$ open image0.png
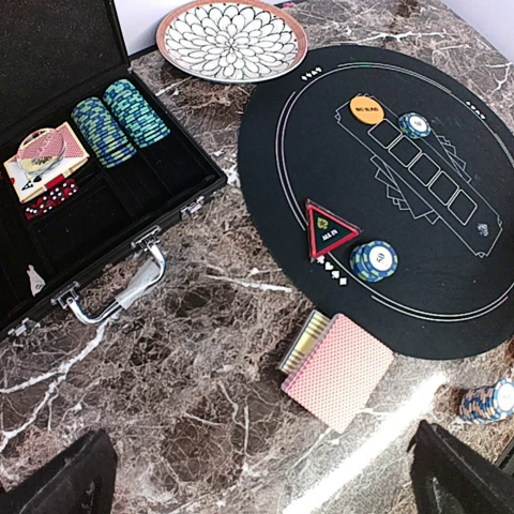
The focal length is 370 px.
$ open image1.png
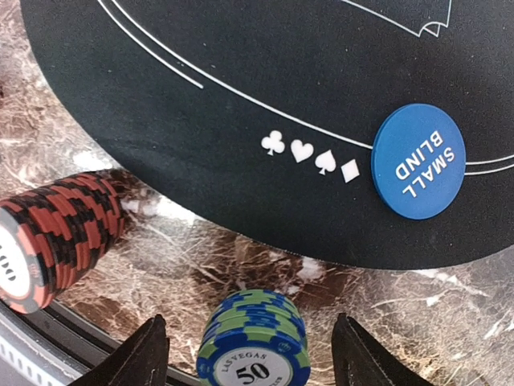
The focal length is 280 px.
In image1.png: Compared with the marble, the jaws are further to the left in the image.
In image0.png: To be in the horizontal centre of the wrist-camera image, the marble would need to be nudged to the right.
